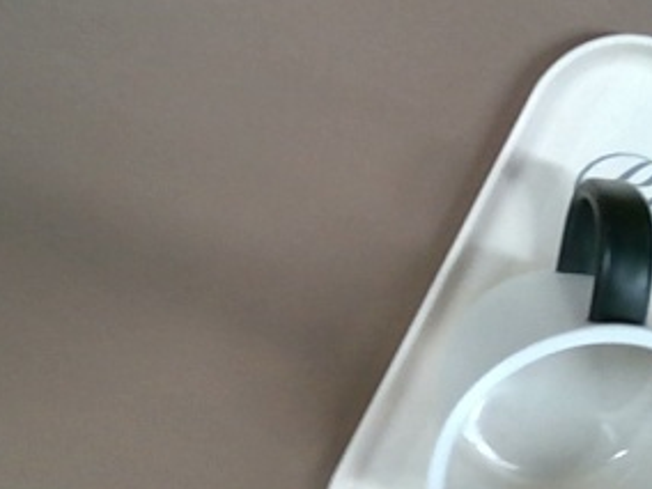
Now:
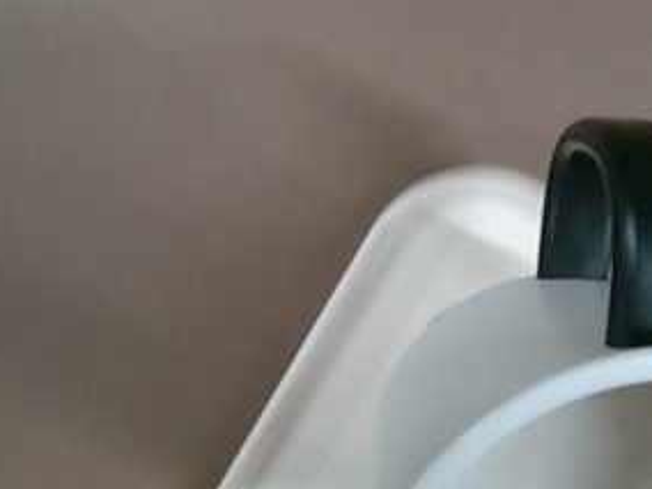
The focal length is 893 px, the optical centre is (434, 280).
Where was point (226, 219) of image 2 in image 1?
[406, 100]
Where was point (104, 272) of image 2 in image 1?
[307, 153]
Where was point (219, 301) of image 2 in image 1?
[404, 171]
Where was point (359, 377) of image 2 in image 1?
[527, 225]
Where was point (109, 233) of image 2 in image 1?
[309, 120]
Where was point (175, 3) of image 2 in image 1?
out of view
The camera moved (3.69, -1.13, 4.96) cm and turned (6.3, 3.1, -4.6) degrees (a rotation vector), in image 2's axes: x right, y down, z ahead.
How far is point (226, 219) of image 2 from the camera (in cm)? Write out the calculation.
Same point in image 1: (406, 100)
Lens distortion: small
With the camera's turn undone = (406, 100) rotated by (-6.3, -3.1, 4.6) degrees = (369, 196)
Disparity in x = 369 − 226 = 143 px
Pixels from centre = 369 − 434 = -65 px
Depth = (focal length × move right − pixels from centre × move ahead) ÷ disparity = (893 × 3.69 − (-65) × 4.96) ÷ 143 = (3295.17 − (-322.4)) ÷ 143 = 3617.57 ÷ 143 = 25.3 cm
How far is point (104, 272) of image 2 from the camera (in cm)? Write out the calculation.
Same point in image 1: (307, 153)
Lens distortion: small
With the camera's turn undone = (307, 153) rotated by (-6.3, -3.1, 4.6) degrees = (266, 240)
Disparity in x = 266 − 104 = 162 px
Pixels from centre = 266 − 434 = -168 px
Depth = (focal length × move right − pixels from centre × move ahead) ÷ disparity = (893 × 3.69 − (-168) × 4.96) ÷ 162 = (3295.17 − (-833.28)) ÷ 162 = 4128.45 ÷ 162 = 25.5 cm
